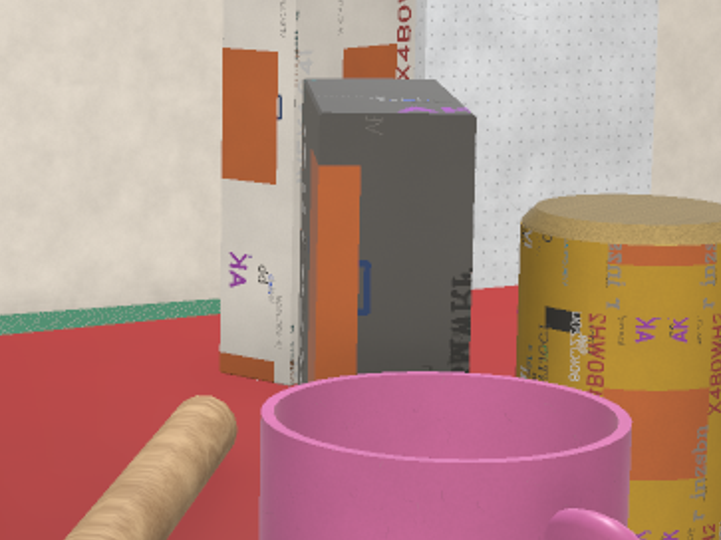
[INFO] depth at point (610,415): 52.5 cm
[INFO] depth reading for point (582,199): 64.3 cm
[INFO] point (596,235) distance from point (654,443): 6.0 cm
[INFO] measured depth of point (445,328): 56.7 cm
[INFO] depth of point (654,443): 60.6 cm
[INFO] camera-to-point (596,235) distance: 60.0 cm
[INFO] depth at point (690,344): 60.3 cm
